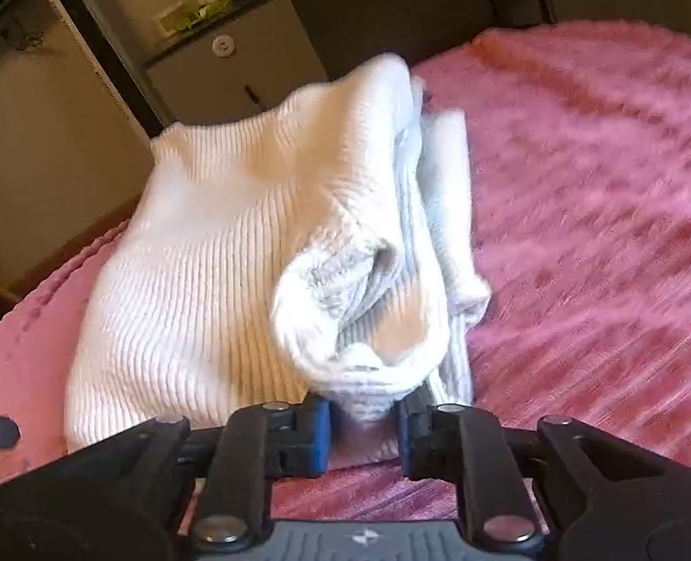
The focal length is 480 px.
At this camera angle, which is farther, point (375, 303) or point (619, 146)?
point (619, 146)

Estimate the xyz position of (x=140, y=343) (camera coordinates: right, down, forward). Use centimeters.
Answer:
(-8.1, 2.5, 18.1)

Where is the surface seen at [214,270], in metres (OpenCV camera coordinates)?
(-0.056, -0.004, 0.204)

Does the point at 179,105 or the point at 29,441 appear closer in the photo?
the point at 29,441

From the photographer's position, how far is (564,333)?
16.6 cm

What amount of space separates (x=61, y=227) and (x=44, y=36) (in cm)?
74.2

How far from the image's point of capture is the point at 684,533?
1.84 inches

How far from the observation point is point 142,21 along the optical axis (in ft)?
4.191

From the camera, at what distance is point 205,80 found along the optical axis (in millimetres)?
1120

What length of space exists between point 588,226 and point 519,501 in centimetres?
15.8

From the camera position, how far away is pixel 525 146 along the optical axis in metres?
0.244

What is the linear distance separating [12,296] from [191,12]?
138.3 centimetres

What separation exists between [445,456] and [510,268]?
0.121 meters

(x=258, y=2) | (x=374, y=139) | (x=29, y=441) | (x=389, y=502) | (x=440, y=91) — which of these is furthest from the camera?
(x=258, y=2)

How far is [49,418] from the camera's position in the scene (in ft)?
0.860

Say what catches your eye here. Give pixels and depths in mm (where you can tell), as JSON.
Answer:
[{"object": "pink ribbed bedspread", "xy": [654, 255], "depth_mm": 167}, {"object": "white knit garment", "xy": [241, 261]}]

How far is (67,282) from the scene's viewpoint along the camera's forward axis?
380 millimetres

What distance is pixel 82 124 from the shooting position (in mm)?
1486
